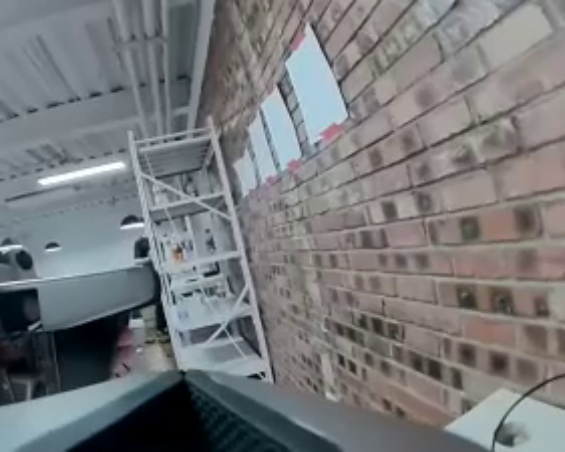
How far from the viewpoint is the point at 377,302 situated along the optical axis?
2.717ft

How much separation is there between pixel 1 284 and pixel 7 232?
4.59 m

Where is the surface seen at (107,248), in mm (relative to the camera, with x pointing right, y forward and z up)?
(-2341, 3635, -323)

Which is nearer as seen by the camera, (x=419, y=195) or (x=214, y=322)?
(x=419, y=195)

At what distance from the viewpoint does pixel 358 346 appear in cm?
94.4

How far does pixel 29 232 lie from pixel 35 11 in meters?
3.18

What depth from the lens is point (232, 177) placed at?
6.459 feet

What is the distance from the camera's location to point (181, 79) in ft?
9.25

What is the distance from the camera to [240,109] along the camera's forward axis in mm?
1513

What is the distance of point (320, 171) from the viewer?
3.151ft

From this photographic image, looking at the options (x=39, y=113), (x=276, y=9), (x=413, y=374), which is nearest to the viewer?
(x=413, y=374)

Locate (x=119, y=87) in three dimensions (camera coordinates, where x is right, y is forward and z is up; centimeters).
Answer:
(-165.3, 270.3, 150.3)

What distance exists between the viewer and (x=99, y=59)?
2.15 meters

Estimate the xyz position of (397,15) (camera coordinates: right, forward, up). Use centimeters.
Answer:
(23.8, 52.0, 38.9)

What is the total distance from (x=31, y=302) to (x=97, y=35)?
267.6cm

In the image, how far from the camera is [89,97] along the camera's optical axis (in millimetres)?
2621

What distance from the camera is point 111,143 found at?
11.276 ft

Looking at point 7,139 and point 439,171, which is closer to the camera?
point 439,171

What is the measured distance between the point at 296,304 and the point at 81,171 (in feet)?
10.65

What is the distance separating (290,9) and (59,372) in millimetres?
1028

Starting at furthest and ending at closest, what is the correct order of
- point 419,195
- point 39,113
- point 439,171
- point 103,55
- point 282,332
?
point 39,113 → point 103,55 → point 282,332 → point 419,195 → point 439,171

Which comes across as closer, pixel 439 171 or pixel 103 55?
pixel 439 171

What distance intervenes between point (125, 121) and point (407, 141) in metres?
3.06
